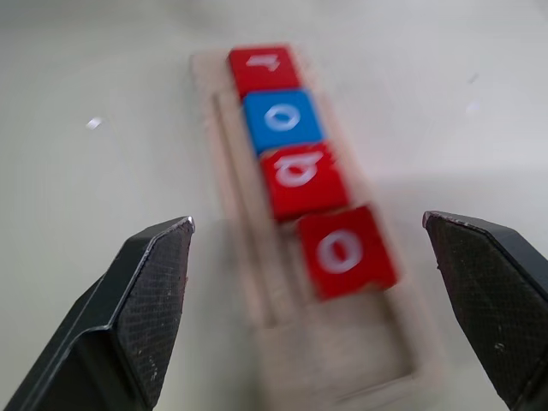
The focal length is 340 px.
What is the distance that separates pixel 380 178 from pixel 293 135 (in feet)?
0.140

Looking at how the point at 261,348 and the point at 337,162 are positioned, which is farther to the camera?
the point at 337,162

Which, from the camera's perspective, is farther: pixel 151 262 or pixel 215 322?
pixel 215 322

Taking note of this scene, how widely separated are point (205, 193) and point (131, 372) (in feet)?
0.277

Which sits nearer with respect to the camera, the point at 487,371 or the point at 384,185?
the point at 487,371

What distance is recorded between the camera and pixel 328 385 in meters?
0.108

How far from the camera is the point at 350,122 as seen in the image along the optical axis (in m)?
0.162

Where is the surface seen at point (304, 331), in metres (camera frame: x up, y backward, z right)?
(-0.043, -0.115, 0.012)

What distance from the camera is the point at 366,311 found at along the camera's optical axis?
0.395 ft

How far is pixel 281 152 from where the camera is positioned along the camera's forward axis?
0.141 meters

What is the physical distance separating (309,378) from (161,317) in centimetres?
5.9

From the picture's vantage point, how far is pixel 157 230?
82mm

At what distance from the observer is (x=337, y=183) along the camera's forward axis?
136 millimetres

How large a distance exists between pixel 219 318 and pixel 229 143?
0.073m

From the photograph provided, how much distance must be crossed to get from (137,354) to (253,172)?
9.0cm

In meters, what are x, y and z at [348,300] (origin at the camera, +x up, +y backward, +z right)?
(-0.035, -0.122, 0.028)

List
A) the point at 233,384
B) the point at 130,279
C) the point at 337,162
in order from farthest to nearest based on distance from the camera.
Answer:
the point at 337,162
the point at 233,384
the point at 130,279

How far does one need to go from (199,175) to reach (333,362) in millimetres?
88

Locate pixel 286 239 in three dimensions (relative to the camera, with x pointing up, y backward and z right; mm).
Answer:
(-13, -129, 6)

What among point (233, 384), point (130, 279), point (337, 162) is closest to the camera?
point (130, 279)

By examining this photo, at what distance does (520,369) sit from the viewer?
6.5 cm

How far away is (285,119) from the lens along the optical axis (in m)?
0.150

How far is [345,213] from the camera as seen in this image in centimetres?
12.6
